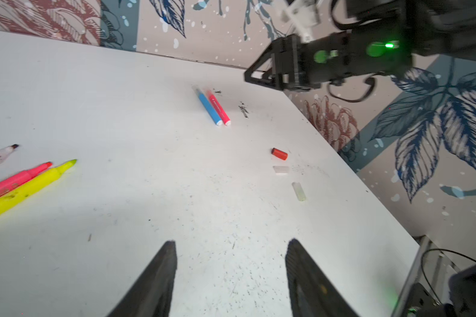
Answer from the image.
After a forward step of 9 inches, would the gripper's fingertips sit beyond the small solid red cap located at <276, 152>? Return a boolean. false
Which horizontal direction in the frame should the gripper slide to line up with the small solid red cap located at <276, 152>? right
Is the slim blue plastic marker located at <206, 103> within 26 inches of the gripper's fingertips in a straight line? Return a boolean. true
As seen in the frame, should the small solid red cap located at <276, 152> be carried up or down to reach the slim blue plastic marker located at <206, 103>? up
